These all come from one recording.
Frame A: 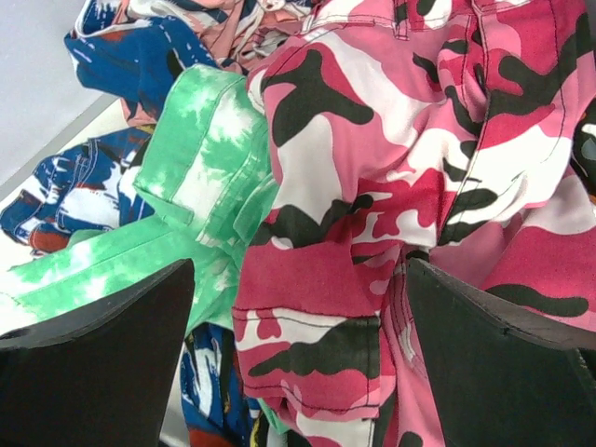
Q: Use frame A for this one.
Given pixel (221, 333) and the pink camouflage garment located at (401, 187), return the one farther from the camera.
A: pixel (221, 333)
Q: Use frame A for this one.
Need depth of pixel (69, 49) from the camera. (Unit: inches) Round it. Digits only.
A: 15
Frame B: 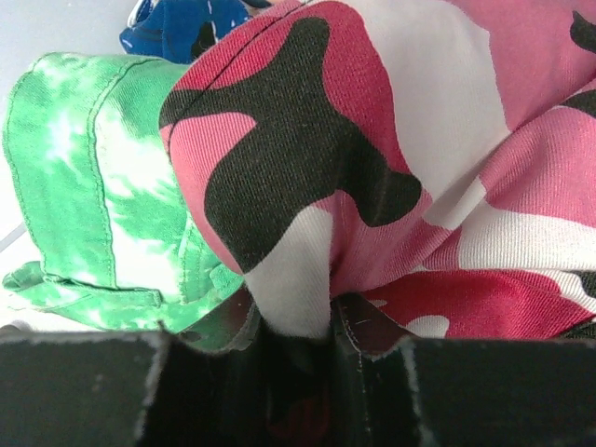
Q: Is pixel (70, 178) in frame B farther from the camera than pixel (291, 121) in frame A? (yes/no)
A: No
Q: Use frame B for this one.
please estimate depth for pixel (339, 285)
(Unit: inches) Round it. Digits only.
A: 4
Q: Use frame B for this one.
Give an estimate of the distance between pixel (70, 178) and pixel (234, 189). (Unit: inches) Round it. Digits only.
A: 4
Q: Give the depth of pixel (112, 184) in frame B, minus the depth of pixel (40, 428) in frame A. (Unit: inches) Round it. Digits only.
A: 3
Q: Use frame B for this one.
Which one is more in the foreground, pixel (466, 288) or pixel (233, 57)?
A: pixel (233, 57)
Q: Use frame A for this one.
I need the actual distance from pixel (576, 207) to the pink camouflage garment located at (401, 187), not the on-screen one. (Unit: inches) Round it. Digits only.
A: 4
